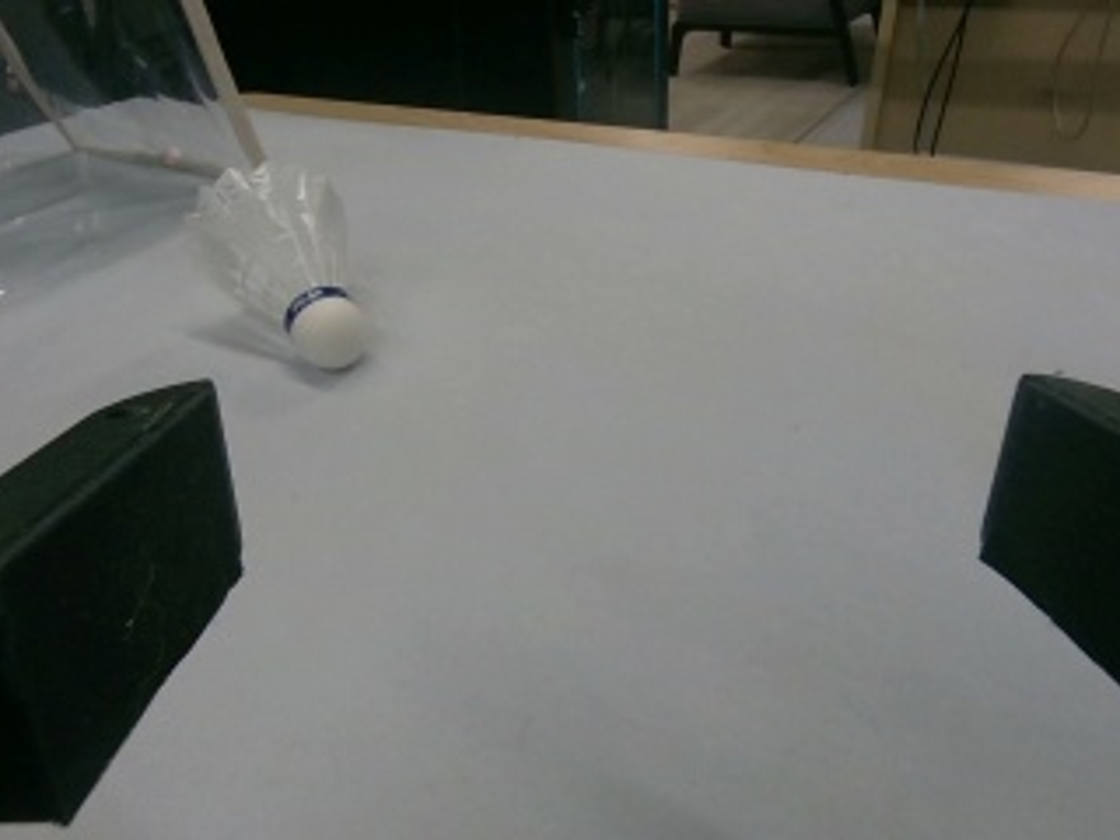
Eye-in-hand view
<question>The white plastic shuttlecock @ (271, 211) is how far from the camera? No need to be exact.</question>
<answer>28 cm</answer>
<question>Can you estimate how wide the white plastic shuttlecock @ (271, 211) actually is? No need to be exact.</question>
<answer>4 cm</answer>
